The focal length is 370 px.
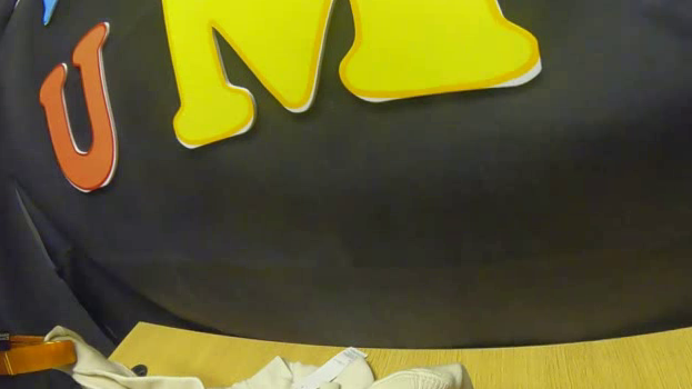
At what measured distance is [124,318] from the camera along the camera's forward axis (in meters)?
0.752

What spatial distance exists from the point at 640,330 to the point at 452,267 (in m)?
0.282

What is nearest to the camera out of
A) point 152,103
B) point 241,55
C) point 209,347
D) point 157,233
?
point 241,55

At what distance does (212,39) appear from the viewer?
30.5cm

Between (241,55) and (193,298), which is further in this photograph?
(193,298)

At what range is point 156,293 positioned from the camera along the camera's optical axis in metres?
0.602

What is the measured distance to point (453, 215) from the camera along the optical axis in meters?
0.309

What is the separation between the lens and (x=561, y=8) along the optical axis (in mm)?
191

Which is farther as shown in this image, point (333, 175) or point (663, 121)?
point (333, 175)

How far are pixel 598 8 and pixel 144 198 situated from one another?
1.868ft

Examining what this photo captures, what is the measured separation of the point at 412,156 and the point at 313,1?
0.175 m

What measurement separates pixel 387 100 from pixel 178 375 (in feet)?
1.944

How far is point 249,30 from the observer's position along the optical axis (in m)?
0.288

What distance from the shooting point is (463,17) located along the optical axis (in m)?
0.223

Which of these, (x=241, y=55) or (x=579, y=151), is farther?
(x=241, y=55)

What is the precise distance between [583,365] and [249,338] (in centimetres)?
52.6

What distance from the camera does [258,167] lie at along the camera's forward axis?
1.179ft

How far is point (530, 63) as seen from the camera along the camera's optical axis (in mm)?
221

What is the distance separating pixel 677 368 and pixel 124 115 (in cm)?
79.7

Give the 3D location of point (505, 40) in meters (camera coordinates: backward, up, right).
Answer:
(-0.220, 0.133, 0.108)

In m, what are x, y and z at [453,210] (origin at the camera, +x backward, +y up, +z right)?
(-0.306, -0.015, 0.096)

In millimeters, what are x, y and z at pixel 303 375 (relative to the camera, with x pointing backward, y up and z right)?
(-430, -276, -68)

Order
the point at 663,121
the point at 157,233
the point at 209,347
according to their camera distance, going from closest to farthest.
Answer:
the point at 663,121 → the point at 157,233 → the point at 209,347
